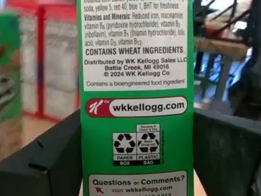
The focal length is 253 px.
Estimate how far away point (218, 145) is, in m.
0.074
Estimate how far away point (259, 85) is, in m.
0.480
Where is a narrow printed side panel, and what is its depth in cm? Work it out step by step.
Pixel: (137, 121)
Opposite edges: (79, 75), (192, 72)
Size in pixels = √((192 - 79)² + (75 - 72)²) = 113 px
Real size ≈ 4.0 cm
Distance from the camera = focal length × real size / size in pixels = 253 × 4.0 / 113 = 9.0 cm
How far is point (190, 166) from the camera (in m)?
0.091
